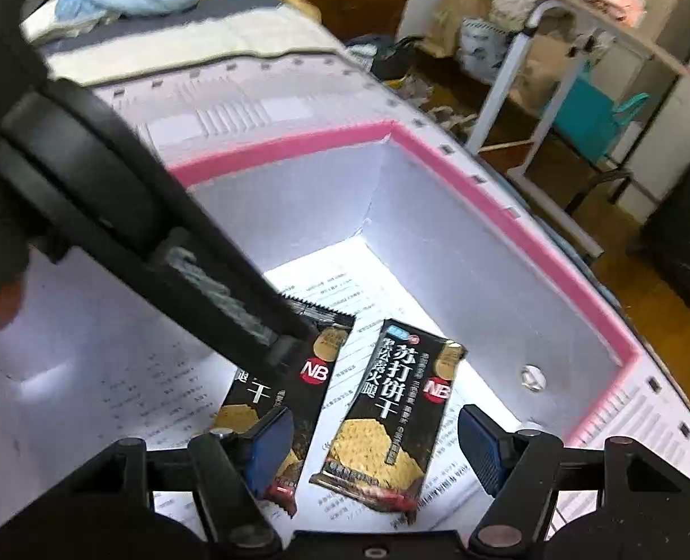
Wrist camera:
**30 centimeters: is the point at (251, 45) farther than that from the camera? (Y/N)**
Y.

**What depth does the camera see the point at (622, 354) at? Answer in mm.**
Its depth is about 171 millimeters.

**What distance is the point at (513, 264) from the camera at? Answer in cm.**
It's 22.3 centimeters away.

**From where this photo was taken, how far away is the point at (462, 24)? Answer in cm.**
Approximately 133.7 centimeters.

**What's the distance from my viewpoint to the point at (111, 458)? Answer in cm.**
I'd say 7.5 centimeters.

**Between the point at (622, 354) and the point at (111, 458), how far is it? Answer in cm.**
Close to 20.9 centimeters.

